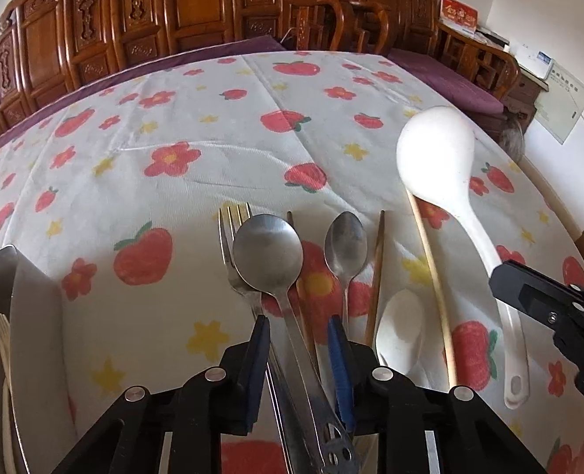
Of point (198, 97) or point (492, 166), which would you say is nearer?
point (492, 166)

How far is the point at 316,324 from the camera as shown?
151mm

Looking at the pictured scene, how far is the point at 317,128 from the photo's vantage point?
27.0 cm

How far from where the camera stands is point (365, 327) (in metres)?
0.151

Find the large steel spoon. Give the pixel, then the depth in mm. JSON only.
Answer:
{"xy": [267, 256], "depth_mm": 165}

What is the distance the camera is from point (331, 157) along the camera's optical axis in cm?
24.1

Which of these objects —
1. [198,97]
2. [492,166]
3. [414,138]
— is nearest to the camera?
[414,138]

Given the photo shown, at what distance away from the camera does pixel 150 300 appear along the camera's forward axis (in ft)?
0.502

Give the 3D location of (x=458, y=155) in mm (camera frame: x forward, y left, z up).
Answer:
(106, -77, 40)

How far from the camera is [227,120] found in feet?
0.901

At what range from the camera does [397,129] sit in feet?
0.939

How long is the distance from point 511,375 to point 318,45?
82.3cm

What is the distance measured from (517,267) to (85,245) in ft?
0.936

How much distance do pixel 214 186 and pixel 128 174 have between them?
9.7cm

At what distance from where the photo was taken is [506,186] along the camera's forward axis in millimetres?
252

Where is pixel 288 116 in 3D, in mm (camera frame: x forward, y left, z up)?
(282, 5, 135)

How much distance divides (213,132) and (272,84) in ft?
0.465

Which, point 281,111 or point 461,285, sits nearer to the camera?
point 461,285
